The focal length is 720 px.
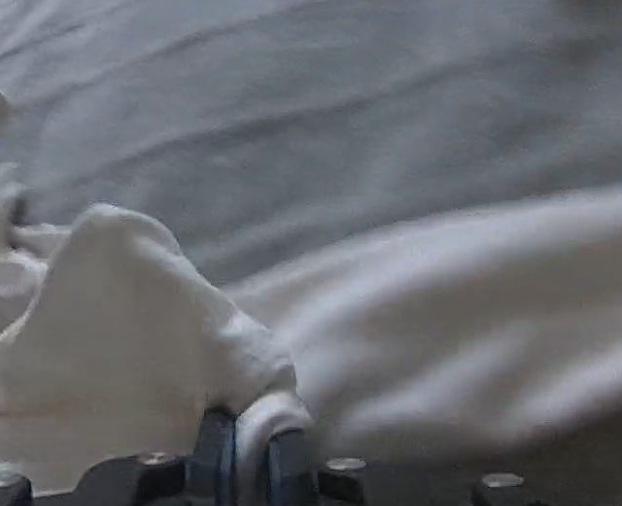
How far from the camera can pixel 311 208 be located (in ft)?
0.722

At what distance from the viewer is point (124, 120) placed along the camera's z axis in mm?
277

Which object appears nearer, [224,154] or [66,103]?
[224,154]

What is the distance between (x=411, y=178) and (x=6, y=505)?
160 millimetres

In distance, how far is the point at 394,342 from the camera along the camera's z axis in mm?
152

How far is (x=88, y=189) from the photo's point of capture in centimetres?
26.0

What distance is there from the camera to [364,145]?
0.750 feet

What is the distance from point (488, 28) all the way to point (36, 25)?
0.796ft

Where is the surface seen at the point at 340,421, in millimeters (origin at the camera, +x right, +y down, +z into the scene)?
(6, 35, 148)

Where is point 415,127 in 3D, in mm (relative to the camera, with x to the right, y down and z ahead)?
(34, -40, 226)

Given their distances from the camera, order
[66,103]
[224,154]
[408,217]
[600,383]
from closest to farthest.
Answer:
1. [600,383]
2. [408,217]
3. [224,154]
4. [66,103]

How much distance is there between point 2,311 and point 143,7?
0.660 feet

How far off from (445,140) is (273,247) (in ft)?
0.205

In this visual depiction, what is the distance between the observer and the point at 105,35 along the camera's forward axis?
0.322 m

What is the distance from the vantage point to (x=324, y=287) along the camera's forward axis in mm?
168

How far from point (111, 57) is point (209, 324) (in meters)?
0.208

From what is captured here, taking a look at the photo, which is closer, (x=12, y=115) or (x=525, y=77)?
(x=525, y=77)

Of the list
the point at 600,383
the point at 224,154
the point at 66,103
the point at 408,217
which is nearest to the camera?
the point at 600,383

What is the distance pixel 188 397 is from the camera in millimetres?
145

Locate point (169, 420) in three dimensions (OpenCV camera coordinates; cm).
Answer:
(-2.9, 3.5, 14.6)

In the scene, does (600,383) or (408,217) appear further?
(408,217)

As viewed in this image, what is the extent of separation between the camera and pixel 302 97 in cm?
25.1

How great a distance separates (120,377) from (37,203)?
13.9cm
